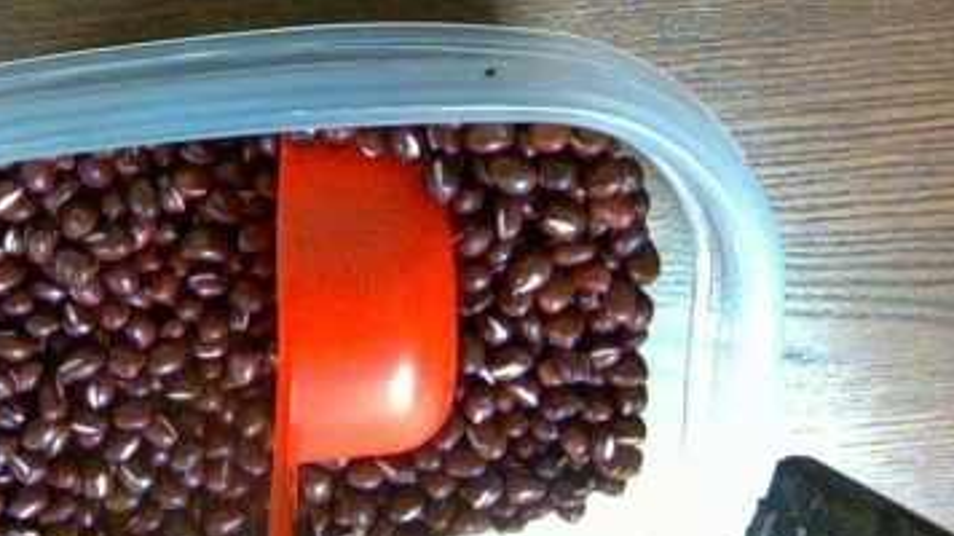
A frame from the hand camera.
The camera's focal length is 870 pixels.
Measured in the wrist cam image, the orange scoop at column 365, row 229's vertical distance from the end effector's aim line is 6 mm up.
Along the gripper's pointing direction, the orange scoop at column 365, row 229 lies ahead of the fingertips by 50 mm.
